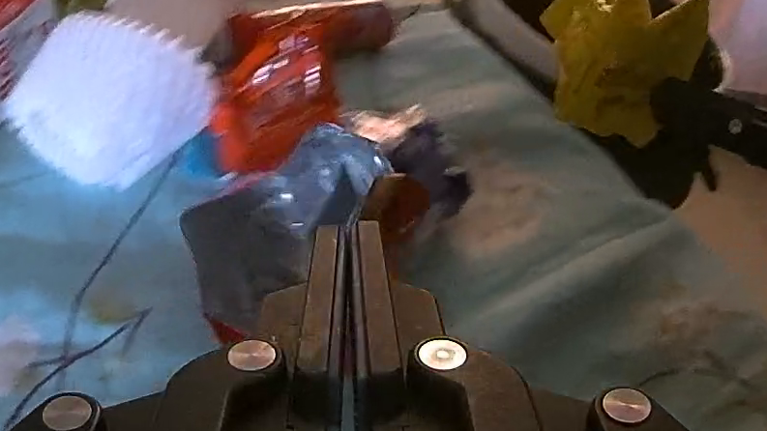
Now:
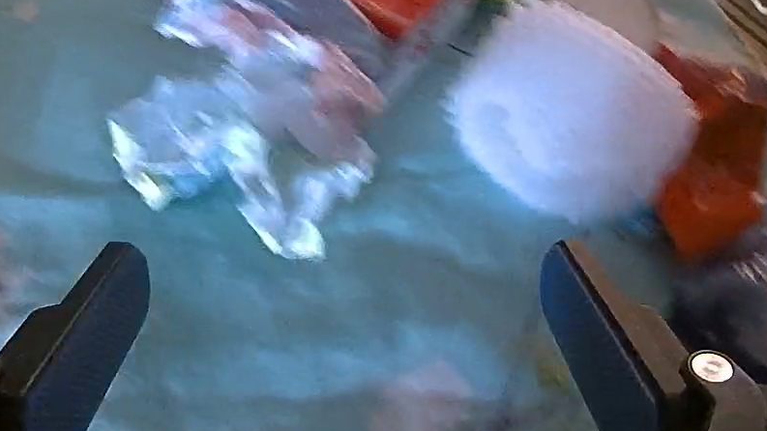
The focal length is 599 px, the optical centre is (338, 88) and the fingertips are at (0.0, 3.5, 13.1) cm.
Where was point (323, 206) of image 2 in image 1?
out of view
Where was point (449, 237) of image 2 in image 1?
[25, 224]
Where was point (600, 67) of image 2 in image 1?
[104, 55]
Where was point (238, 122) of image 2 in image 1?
out of view
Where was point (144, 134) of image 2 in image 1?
out of view
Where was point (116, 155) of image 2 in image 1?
out of view
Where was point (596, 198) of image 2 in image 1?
[134, 163]
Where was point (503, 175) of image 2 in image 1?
[66, 166]
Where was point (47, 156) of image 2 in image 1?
out of view
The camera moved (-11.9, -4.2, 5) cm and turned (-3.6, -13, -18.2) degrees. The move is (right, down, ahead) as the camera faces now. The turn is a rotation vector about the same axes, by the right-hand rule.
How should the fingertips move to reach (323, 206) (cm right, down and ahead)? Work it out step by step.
Match in image 1: out of view, so can't triangulate
Depth ~ 16.8 cm
Right of the camera = (x - centre x) * depth / focal length = (323 - 338) * 16.8 / 599 = -0.4 cm
Down from the camera = (y - centre y) * depth / focal length = (206 - 88) * 16.8 / 599 = 3.3 cm
From the fingertips = (right, down, depth) - fingertips = (-0.4, 3.3, 16.8) - (0.0, 3.5, 13.1) = (-0.4, -0.2, 3.7) cm
Would closing now pinch that exact spot? no
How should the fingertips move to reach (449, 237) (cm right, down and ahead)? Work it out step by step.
Match in image 1: (25, 224)
Lens distortion: too large to triangulate
Depth ~ 18.7 cm
Right of the camera ~ 3.6 cm
Down from the camera ~ 4.8 cm
From the fingertips = (right, down, depth) - fingertips = (3.6, 4.8, 18.7) - (0.0, 3.5, 13.1) = (3.6, 1.3, 5.6) cm
Would closing now pinch that exact spot? no
